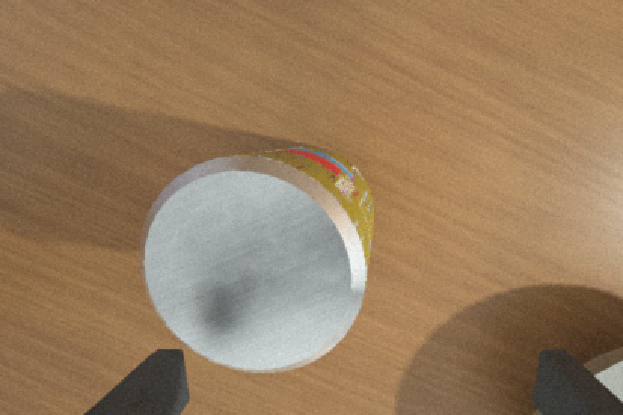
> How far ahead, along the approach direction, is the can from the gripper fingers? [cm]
1.5 cm.
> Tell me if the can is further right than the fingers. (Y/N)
N.
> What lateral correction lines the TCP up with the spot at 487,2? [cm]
Right: 6.2 cm.
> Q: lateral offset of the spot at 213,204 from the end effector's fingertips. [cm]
Left: 4.4 cm.
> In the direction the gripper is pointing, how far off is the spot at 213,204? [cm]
1.5 cm.
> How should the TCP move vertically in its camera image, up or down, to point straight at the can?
Up.
